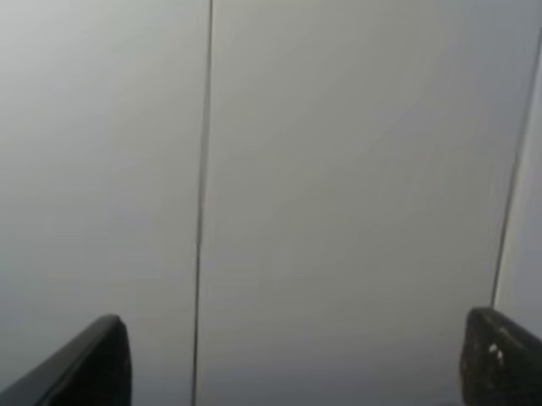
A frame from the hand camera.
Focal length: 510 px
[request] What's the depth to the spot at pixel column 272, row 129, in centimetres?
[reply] Its depth is about 48.7 centimetres.
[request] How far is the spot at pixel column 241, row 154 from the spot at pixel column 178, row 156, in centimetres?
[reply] My estimate is 6.0 centimetres.
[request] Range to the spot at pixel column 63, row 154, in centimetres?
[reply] About 48.0 centimetres.
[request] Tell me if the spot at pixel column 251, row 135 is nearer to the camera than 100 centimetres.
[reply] Yes
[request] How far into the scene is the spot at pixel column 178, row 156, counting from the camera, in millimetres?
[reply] I'd say 487 millimetres.
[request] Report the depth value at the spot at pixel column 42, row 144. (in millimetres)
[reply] Estimated at 476 millimetres.
